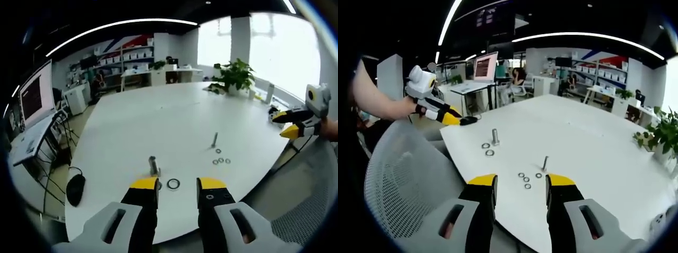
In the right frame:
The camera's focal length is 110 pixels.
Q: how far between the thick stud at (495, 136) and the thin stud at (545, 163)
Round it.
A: around 21 centimeters
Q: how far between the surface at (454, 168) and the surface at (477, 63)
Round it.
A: around 90 centimeters
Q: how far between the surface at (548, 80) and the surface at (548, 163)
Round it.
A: around 356 centimeters
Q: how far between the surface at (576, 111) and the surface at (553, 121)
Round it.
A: around 32 centimeters
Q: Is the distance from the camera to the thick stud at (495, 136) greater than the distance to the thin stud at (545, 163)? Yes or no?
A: yes
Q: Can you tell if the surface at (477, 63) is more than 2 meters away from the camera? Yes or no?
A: no
